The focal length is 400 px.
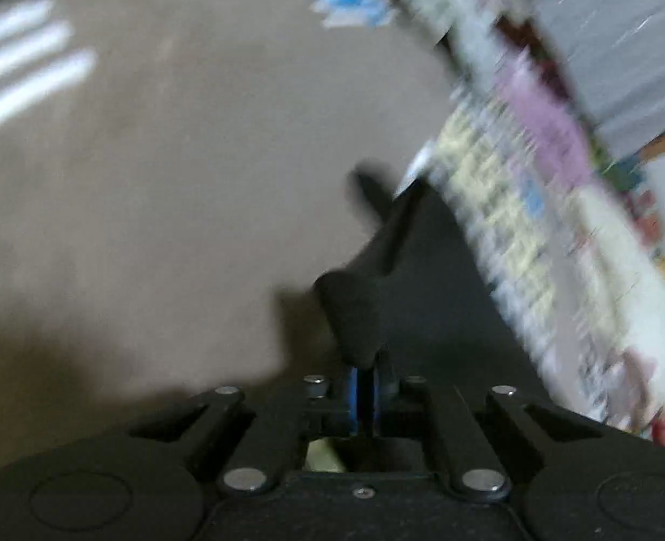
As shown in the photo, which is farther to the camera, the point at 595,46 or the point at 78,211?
the point at 595,46

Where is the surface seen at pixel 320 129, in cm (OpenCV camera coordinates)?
(-0.9, -9.6, 26.3)

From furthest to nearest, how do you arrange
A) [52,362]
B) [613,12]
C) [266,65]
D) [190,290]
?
[613,12] > [266,65] > [190,290] > [52,362]

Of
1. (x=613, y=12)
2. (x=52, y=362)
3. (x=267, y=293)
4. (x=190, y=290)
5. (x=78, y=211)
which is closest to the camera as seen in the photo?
(x=52, y=362)

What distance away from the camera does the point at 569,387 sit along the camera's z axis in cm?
49.5

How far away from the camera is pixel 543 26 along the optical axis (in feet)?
4.174

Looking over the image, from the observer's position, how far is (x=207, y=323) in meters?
0.153

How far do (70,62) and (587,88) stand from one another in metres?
1.834

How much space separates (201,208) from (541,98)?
143.7 cm

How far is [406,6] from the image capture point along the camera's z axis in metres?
0.592

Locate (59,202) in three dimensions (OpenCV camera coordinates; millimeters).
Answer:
(-101, -24, 122)

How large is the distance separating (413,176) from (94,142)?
0.885 feet

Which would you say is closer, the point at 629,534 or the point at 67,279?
the point at 629,534

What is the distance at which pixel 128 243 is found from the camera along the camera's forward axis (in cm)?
13.9

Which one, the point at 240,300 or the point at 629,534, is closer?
the point at 629,534

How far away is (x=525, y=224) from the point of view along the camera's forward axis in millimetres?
607

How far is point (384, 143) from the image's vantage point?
1.079 feet

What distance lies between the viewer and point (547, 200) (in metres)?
0.925

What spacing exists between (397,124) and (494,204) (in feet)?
0.711

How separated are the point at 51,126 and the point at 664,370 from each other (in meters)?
1.447

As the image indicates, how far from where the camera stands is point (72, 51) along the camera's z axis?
13.7cm

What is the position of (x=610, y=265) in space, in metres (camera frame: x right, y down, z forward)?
(0.859, -0.013, 1.038)

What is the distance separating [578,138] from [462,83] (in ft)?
3.175
